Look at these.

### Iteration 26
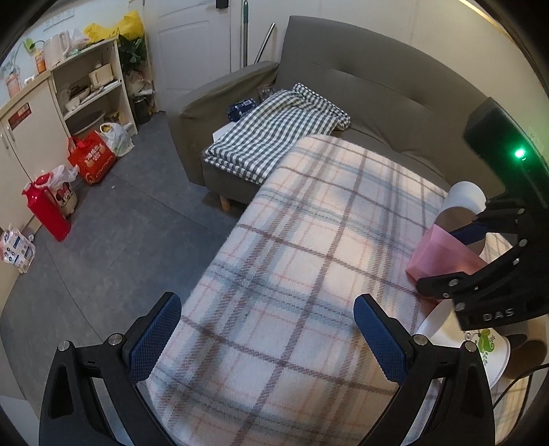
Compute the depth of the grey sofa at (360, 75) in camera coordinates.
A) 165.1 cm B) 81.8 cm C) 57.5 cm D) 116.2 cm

C) 57.5 cm

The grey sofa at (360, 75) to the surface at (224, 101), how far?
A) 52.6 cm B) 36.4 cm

A) 52.6 cm

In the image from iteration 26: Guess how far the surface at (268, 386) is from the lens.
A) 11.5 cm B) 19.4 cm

A) 11.5 cm

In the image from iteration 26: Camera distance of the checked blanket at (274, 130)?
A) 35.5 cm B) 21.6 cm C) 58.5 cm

C) 58.5 cm


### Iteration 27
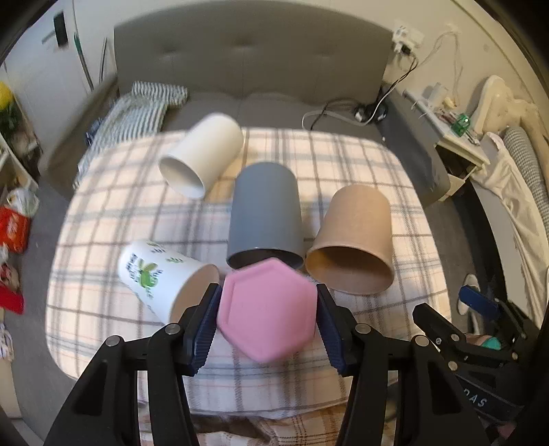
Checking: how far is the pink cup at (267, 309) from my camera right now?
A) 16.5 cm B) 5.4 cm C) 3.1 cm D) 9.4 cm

D) 9.4 cm

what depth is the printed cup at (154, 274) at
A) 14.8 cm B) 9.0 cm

A) 14.8 cm

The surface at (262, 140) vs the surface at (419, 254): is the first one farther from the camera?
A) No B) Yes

B) Yes

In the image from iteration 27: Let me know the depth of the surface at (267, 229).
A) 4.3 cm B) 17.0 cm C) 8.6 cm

B) 17.0 cm

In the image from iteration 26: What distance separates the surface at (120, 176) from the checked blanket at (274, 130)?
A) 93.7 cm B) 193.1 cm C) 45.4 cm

A) 93.7 cm

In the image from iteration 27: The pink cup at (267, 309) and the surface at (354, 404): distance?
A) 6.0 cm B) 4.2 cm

A) 6.0 cm

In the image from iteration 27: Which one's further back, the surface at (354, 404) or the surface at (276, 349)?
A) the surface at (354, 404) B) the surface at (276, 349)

B) the surface at (276, 349)

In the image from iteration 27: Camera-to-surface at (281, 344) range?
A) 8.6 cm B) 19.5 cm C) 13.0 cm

A) 8.6 cm

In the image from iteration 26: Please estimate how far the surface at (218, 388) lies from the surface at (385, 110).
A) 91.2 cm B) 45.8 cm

A) 91.2 cm

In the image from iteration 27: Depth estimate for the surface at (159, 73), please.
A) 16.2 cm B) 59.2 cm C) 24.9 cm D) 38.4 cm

B) 59.2 cm

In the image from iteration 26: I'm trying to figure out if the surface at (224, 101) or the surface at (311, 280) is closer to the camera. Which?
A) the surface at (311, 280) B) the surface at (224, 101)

A) the surface at (311, 280)

